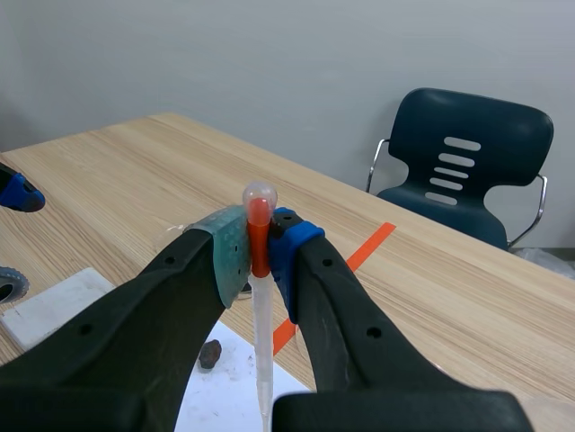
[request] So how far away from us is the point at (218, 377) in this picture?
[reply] 349 mm
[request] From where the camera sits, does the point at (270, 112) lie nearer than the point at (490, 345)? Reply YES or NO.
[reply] NO
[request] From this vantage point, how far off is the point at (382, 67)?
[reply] 1081 mm
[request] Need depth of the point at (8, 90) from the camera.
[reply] 1092 mm
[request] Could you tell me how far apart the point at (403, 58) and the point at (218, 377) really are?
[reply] 1035 mm
